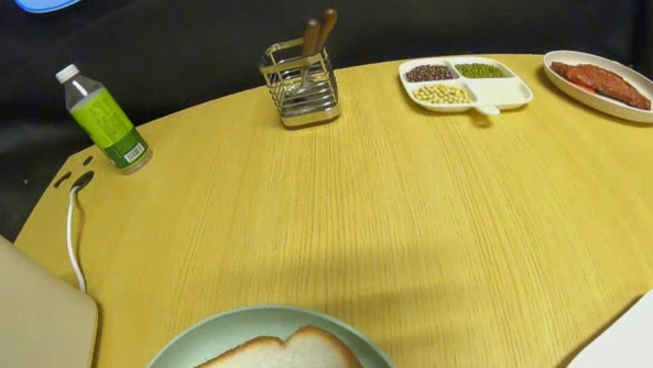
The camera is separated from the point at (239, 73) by 24.2in.
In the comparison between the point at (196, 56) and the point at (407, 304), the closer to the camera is the point at (407, 304).
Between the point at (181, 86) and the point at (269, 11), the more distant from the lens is the point at (181, 86).
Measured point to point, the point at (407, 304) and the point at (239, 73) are 21.6in apart.
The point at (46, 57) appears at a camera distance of 20.1in.
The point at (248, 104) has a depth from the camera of 22.6in.
